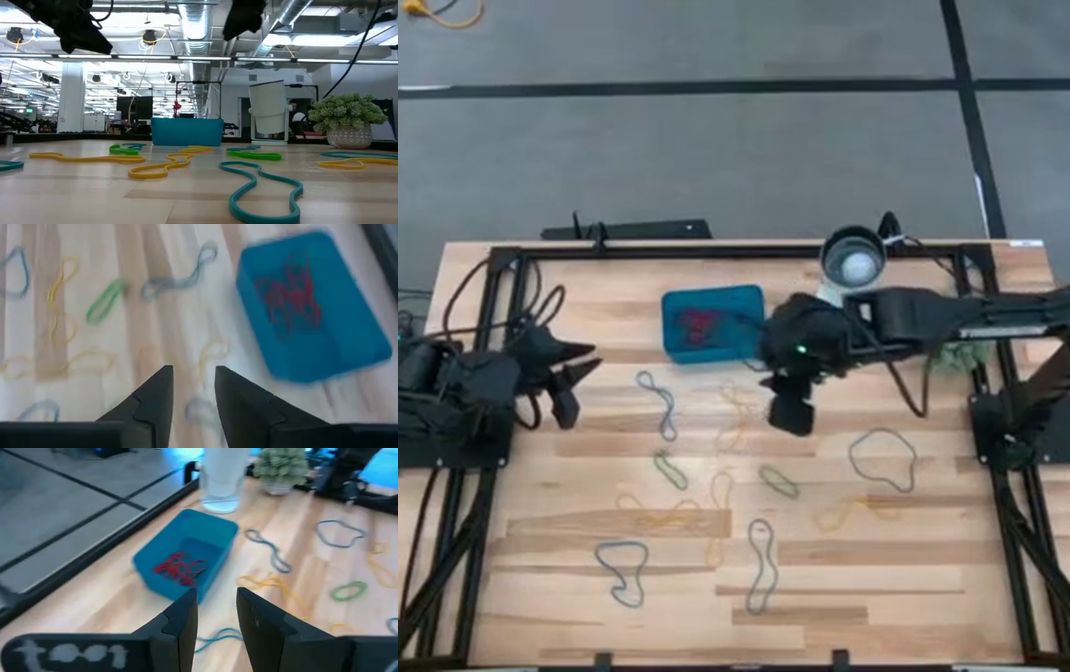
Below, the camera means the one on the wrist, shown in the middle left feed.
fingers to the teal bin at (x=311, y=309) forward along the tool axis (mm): 242
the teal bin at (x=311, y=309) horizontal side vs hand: right
